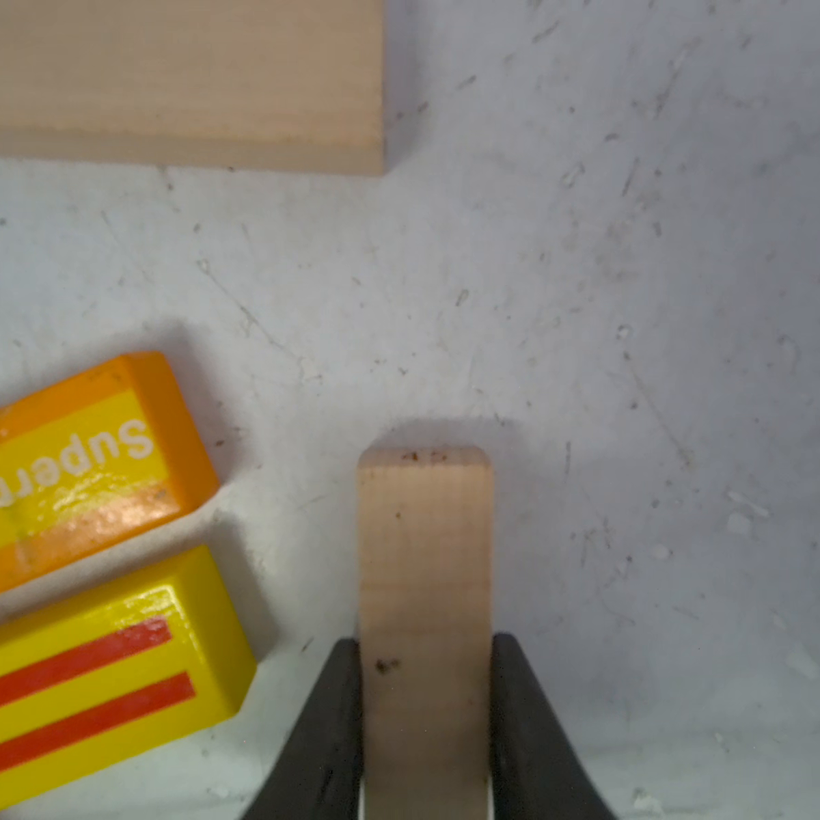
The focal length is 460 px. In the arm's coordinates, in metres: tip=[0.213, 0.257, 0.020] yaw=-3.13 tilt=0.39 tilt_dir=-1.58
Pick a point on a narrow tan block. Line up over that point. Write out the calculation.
Narrow tan block: at (424, 547)
Spot straight below the gripper: (416, 660)
Gap right in the picture ≈ 0.001 m
Gap up in the picture ≈ 0.026 m
Picture right, in the arm's axes = (cos(yaw), sin(yaw)) = (cos(-3.13), sin(-3.13)) = (-1.000, -0.012)
Picture up, in the arm's axes = (-sin(yaw), cos(yaw)) = (0.012, -1.000)
Move = gap right × picture right + gap up × picture up = 0.001 × (-1.000, -0.012) + 0.026 × (0.012, -1.000) = (-0.001, -0.026) m
Target = tip + move = (0.213, 0.257) + (-0.001, -0.026) = (0.212, 0.231) m
Distance to move = √((-0.001)² + (-0.026)²) = 0.026 m
Lined up already (within 0.02 m)? 0.026 ≥ 0.02, so no
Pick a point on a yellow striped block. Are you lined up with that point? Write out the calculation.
Yellow striped block: at (71, 682)
Spot straight below the gripper: (416, 660)
Gap right in the picture ≈ -0.061 m
Gap up in the picture ≈ 0.004 m
Picture right, in the arm's axes = (cos(yaw), sin(yaw)) = (cos(-3.13), sin(-3.13)) = (-1.000, -0.012)
Picture up, in the arm's axes = (-sin(yaw), cos(yaw)) = (0.012, -1.000)
Move = gap right × picture right + gap up × picture up = -0.061 × (-1.000, -0.012) + 0.004 × (0.012, -1.000) = (0.061, -0.003) m
Target = tip + move = (0.213, 0.257) + (0.061, -0.003) = (0.274, 0.254) m
Distance to move = √(0.061² + (-0.003)²) = 0.061 m
Lined up (within 0.02 m)? 0.061 ≥ 0.02, so no
